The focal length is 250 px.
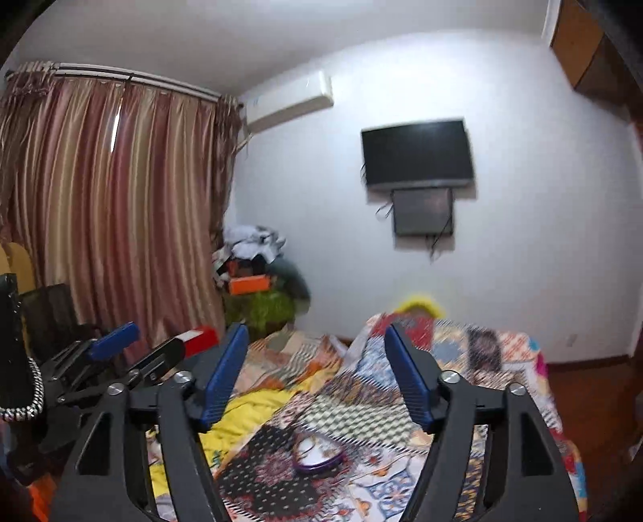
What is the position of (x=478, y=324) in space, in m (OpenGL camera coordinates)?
(1.109, -0.398, -1.366)

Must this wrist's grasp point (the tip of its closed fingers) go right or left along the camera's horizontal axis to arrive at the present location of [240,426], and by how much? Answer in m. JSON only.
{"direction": "left", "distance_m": 0.190}

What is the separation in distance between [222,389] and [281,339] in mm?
1306

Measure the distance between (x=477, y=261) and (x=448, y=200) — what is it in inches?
16.69

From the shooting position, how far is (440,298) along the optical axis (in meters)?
1.491

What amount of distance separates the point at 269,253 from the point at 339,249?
0.512m

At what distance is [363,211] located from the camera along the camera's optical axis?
1.685 meters

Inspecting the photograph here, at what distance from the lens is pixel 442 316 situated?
4.915ft

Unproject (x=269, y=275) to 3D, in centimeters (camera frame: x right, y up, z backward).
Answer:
(-31.4, -7.1, -178.5)

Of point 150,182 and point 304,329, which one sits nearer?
point 150,182

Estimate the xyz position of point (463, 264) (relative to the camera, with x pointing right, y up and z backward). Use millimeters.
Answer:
(957, 4, -1376)

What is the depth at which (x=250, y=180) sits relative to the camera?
86.15 inches

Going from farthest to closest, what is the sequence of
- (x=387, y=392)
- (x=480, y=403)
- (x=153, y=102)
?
(x=153, y=102), (x=387, y=392), (x=480, y=403)

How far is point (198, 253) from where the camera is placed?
6.038 ft

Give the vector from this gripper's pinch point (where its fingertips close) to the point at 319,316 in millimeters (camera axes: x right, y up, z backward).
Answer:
(52, -381, -1873)

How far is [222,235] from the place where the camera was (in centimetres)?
219.3

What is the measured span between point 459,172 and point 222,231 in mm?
1996

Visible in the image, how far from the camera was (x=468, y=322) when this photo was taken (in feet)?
4.610

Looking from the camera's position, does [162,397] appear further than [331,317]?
No

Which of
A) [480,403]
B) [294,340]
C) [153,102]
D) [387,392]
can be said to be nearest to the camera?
[480,403]

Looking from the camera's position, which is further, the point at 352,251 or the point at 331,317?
the point at 331,317

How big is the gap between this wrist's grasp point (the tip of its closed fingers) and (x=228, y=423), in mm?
608

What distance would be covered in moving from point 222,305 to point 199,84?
6.733 feet

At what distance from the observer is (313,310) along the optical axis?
202.2 centimetres

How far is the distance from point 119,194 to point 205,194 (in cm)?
78.3

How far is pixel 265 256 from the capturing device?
1779 mm

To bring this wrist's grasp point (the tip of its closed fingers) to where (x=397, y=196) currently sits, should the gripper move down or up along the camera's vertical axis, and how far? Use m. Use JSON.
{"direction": "up", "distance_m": 0.471}
